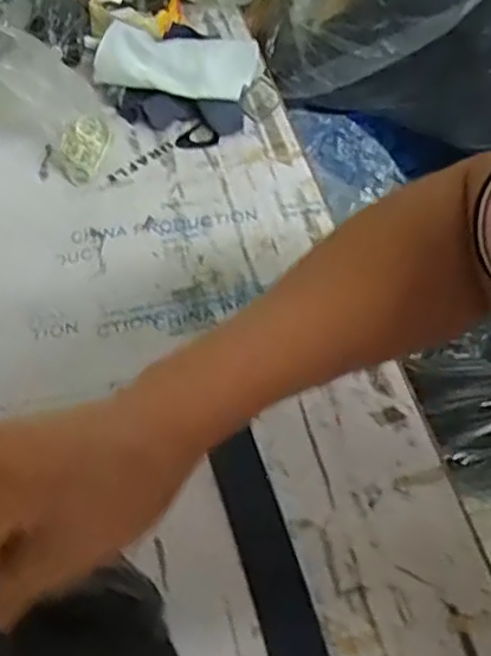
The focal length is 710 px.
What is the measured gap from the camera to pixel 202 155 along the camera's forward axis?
0.706m

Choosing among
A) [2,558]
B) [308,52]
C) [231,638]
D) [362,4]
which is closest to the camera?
[2,558]

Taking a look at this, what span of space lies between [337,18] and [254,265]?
305mm

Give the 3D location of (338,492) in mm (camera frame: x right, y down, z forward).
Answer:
(66, 117, 540)

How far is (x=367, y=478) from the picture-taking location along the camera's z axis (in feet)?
1.796

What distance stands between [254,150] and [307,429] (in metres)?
0.306

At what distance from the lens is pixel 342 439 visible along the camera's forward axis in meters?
0.561

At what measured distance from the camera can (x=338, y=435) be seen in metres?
0.562

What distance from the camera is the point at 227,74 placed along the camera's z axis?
0.711 m

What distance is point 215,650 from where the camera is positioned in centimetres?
48.3

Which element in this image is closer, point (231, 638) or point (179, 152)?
point (231, 638)

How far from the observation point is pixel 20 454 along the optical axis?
270mm

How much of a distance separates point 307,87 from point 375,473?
1.551 feet

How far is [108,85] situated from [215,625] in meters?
0.523

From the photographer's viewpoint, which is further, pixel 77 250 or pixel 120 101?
pixel 120 101

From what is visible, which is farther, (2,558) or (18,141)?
(18,141)

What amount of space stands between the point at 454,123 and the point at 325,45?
0.231 metres

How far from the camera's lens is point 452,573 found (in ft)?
1.668

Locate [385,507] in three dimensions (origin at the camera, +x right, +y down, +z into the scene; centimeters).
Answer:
(9.7, 12.5, 53.0)

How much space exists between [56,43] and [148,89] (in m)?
0.140

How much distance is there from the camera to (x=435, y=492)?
0.534 m

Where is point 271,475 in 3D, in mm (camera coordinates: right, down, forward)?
(18, 109, 550)

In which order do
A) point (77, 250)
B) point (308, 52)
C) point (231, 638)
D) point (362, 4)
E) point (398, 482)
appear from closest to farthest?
point (231, 638) < point (398, 482) < point (77, 250) < point (362, 4) < point (308, 52)
